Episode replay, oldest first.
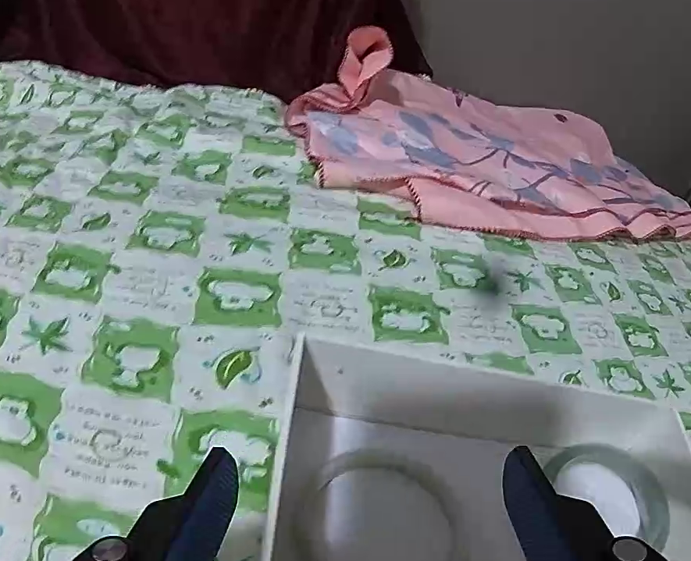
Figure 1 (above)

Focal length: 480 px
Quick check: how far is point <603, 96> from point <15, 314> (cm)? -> approximately 86.5 centimeters
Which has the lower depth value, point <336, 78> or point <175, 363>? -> point <175, 363>
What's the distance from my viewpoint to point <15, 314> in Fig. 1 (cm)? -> approximately 20.1 centimeters
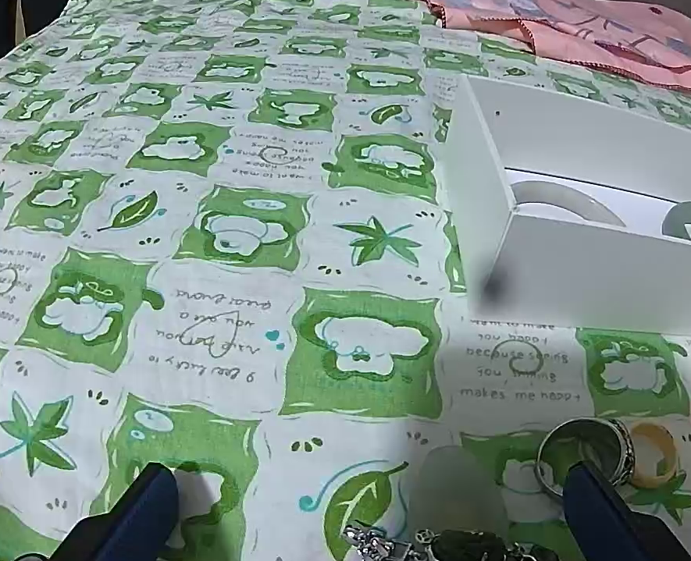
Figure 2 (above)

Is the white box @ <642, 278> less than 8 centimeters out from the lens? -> no
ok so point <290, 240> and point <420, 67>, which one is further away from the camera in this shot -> point <420, 67>
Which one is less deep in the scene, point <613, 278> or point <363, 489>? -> point <363, 489>
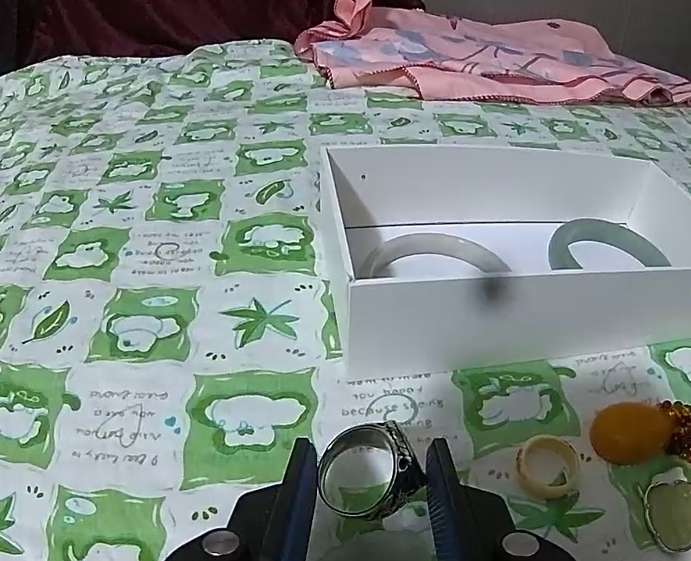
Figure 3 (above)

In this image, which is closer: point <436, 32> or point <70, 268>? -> point <70, 268>
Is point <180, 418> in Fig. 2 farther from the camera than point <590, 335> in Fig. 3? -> no
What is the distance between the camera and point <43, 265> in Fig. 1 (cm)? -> approximately 23.1 centimeters
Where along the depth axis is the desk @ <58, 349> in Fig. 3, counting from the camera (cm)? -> approximately 17.3 centimeters
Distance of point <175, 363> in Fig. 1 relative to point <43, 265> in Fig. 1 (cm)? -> approximately 10.9 centimeters
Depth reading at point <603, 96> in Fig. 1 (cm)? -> approximately 71.0 centimeters
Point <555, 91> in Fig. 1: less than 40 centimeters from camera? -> no
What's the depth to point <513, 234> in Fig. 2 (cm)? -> approximately 12.5 centimeters
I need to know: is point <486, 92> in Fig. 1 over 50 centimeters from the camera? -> yes
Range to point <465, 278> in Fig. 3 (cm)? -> approximately 14.3 centimeters
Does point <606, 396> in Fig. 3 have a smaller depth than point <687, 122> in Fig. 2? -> yes
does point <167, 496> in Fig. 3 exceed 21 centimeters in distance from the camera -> no
